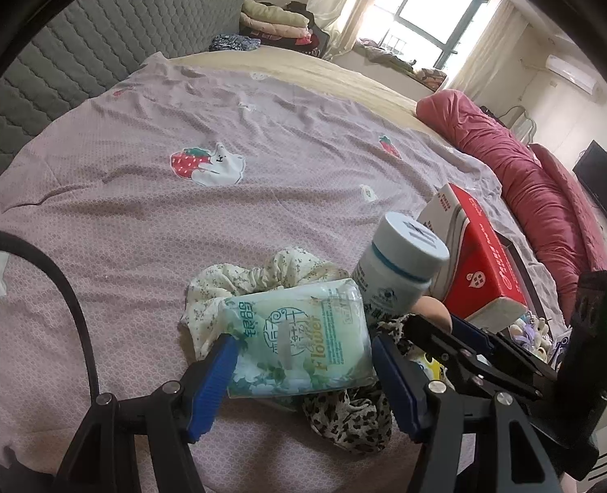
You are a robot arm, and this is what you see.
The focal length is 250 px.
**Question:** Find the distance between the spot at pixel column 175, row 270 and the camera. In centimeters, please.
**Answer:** 16.8

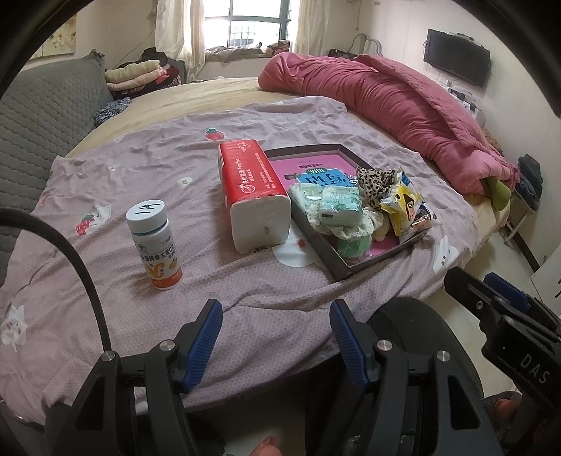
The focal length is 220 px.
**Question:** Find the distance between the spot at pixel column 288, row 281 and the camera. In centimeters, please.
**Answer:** 26.7

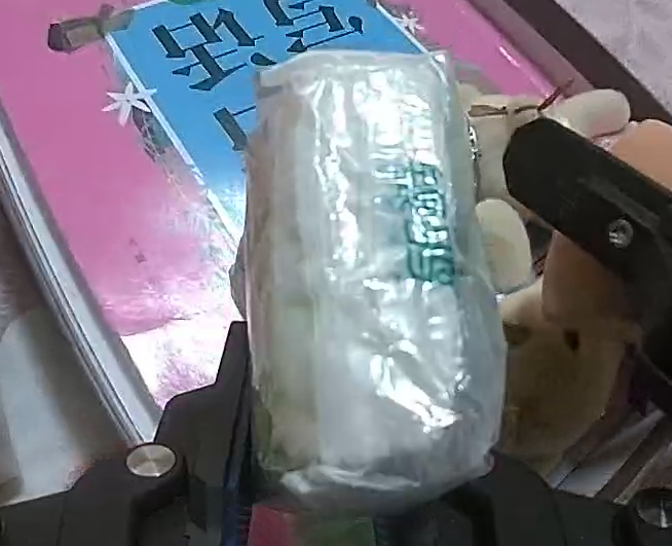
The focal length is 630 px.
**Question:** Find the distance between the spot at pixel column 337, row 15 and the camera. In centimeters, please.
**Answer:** 25.0

